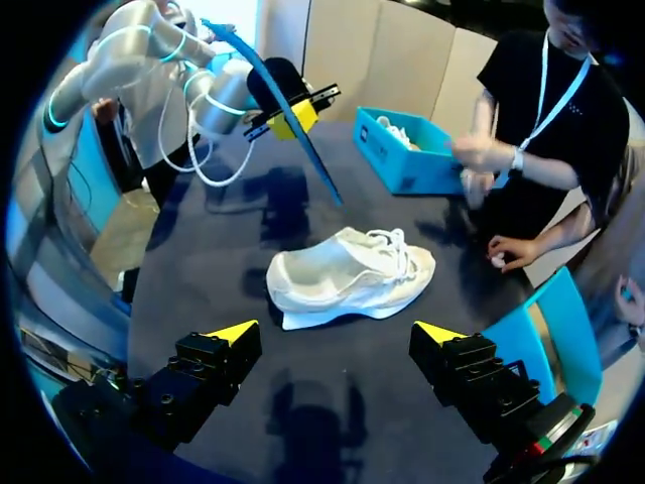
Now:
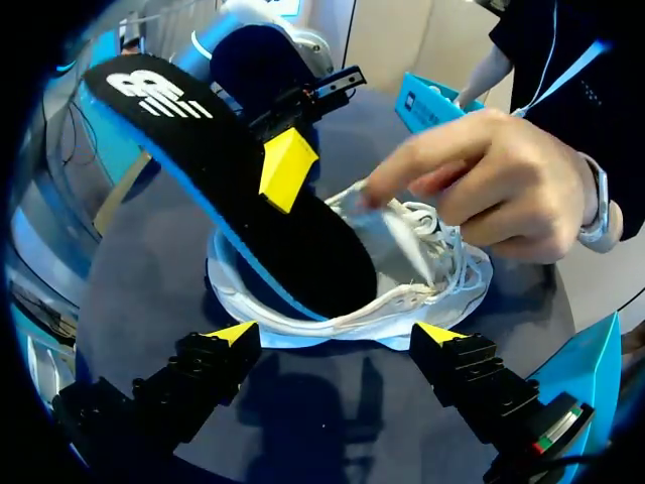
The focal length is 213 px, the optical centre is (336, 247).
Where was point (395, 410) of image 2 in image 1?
[387, 355]
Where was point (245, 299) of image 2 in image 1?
[296, 292]
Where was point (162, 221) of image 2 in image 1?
[196, 262]
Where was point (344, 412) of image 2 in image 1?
[355, 360]
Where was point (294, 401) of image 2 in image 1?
[323, 359]
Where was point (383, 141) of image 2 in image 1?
[346, 175]
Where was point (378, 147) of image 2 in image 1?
[343, 182]
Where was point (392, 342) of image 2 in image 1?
[373, 310]
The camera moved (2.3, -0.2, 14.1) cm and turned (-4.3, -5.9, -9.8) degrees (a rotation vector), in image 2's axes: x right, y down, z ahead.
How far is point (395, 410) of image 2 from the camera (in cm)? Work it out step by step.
Same point in image 1: (387, 355)
Lens distortion: too large to triangulate
Depth ≈ 15.9 cm
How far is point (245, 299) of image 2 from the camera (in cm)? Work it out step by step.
Same point in image 1: (296, 292)
Lens distortion: too large to triangulate
Depth ≈ 11.2 cm
